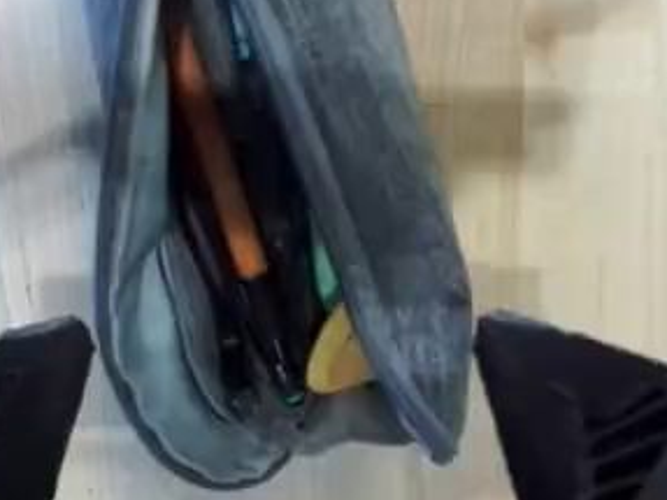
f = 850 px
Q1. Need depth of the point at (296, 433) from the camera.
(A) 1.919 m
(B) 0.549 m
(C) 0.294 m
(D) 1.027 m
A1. (C)

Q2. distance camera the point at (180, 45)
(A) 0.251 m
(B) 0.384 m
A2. (A)

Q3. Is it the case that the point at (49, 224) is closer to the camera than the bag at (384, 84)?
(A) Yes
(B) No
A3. (B)

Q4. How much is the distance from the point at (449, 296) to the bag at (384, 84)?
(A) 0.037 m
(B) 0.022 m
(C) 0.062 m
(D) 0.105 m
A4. (C)

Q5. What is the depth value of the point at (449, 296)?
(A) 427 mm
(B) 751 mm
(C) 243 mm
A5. (C)

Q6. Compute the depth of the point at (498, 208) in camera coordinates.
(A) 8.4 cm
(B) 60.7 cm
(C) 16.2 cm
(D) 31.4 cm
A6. (D)

